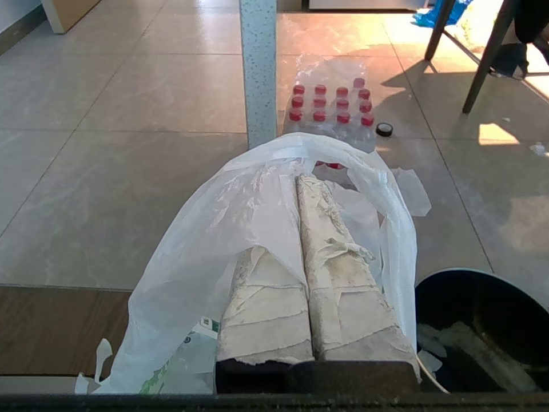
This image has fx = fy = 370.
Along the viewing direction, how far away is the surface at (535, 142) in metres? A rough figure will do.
1.3 metres
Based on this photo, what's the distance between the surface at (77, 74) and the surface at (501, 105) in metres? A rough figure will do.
1.7 metres
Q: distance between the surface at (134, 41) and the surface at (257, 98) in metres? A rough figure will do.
1.6 metres
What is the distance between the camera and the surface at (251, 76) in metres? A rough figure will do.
0.5 metres
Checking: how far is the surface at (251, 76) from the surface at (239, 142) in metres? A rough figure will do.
0.7 metres
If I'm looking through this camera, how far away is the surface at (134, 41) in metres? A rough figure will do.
1.8 metres
